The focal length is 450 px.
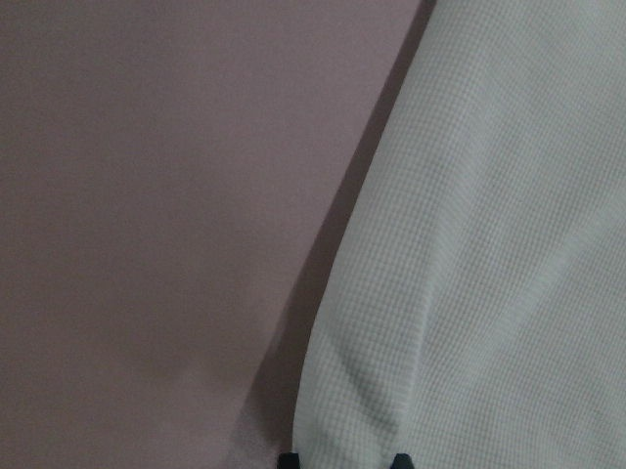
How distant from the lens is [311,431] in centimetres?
14.5

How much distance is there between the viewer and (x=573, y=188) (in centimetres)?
18.5

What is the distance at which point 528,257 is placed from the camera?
0.18m

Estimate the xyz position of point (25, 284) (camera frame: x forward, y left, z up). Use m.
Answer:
(0.146, 0.093, -0.015)

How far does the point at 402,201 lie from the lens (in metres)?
0.16

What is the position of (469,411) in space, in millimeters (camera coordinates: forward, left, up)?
(171, -59, -66)

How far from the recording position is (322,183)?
0.17m

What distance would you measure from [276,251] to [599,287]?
0.14 meters

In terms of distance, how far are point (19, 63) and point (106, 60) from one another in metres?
0.03

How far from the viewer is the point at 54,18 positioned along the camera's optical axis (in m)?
0.15

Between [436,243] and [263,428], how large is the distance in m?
0.09

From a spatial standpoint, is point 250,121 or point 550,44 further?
point 550,44

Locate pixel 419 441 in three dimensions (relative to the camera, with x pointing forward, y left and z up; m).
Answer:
(0.164, -0.038, -0.074)

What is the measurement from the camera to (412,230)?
156 millimetres

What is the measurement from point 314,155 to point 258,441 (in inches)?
4.10

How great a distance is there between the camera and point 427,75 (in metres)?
0.17

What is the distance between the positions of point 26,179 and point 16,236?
0.02 meters

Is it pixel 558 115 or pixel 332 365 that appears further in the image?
pixel 558 115

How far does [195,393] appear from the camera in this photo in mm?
157

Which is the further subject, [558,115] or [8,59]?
[558,115]

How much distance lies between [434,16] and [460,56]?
2.0 centimetres
